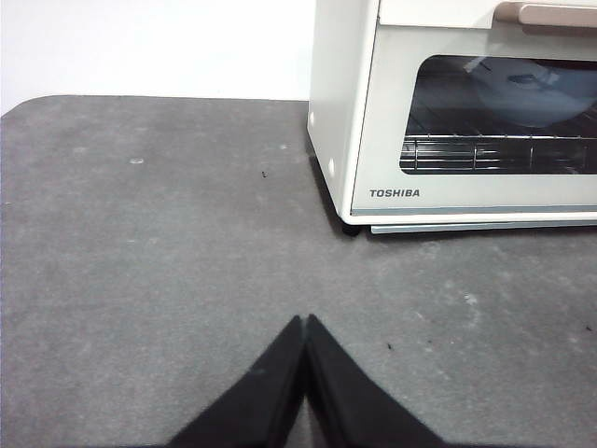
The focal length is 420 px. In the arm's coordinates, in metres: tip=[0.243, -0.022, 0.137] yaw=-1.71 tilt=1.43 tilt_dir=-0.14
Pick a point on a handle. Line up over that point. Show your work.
Handle: at (575, 19)
Spot straight below the gripper: below the image
Error right in the image ≈ 0.155 m
Error up in the image ≈ 0.182 m
Image right, in the arm's axes = (cos(yaw), sin(yaw)) = (cos(-1.71), sin(-1.71)) = (-0.139, -0.990)
Image up, in the arm's axes = (-sin(yaw), cos(yaw)) = (0.990, -0.139)
Move = error right × image right + error up × image up = 0.155 × (-0.139, -0.990) + 0.182 × (0.990, -0.139) = (0.159, -0.179) m
Goal = tip + move = (0.243, -0.022) + (0.159, -0.179) = (0.402, -0.201) m
Distance to move = √(0.159² + (-0.179)²) = 0.239 m
Lined up before moving (within 0.02 m)? 0.239 ≥ 0.02, so no
